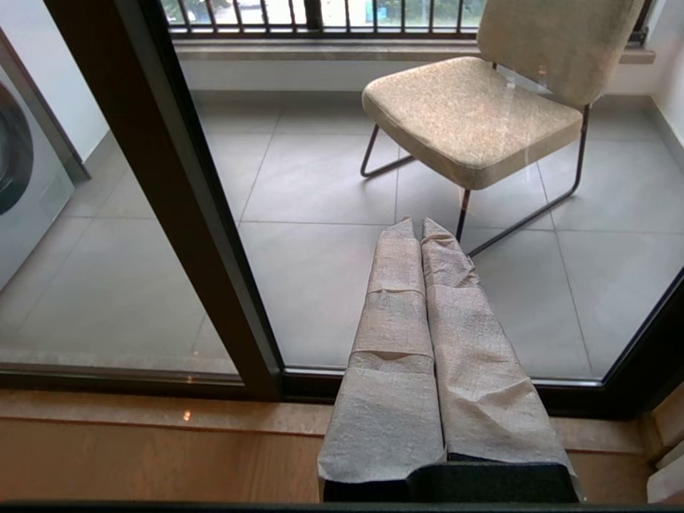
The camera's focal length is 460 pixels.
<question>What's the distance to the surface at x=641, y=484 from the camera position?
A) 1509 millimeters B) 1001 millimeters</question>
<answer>B)</answer>
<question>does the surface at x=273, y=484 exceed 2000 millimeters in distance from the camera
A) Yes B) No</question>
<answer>B)</answer>
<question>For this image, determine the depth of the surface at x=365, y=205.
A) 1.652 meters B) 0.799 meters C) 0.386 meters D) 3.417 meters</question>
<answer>A)</answer>
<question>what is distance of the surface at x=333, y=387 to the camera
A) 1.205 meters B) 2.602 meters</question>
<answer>A)</answer>
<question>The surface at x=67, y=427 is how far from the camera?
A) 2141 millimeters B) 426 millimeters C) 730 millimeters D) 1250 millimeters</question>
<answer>D)</answer>
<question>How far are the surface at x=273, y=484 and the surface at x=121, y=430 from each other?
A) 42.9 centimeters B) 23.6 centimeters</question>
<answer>A)</answer>
